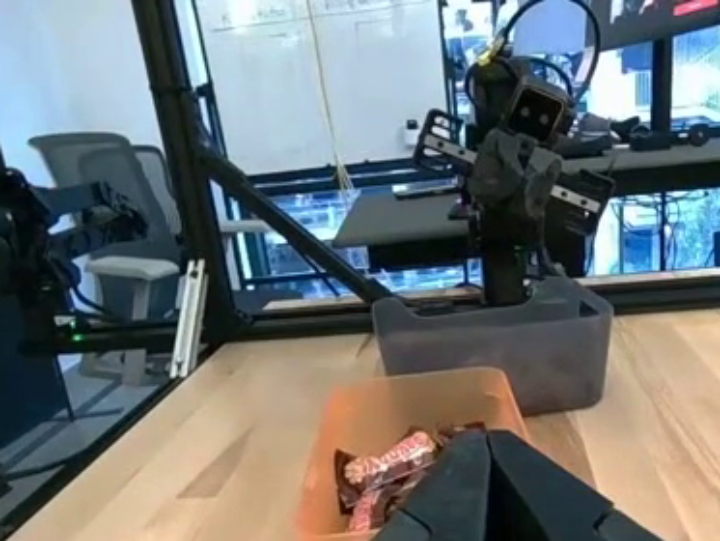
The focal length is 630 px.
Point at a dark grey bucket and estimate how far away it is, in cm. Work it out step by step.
Pixel: (493, 348)
Edges: (386, 371), (611, 335)
Size in the image = √((611 - 386)² + (371 - 335)²) = 228 px
Real size ≈ 18.2 cm
Distance from the camera = focal length × real size / size in the image = 630 × 18.2 / 228 = 50.3 cm
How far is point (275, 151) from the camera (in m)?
3.259
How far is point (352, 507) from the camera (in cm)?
39.7
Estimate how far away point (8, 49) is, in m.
2.408
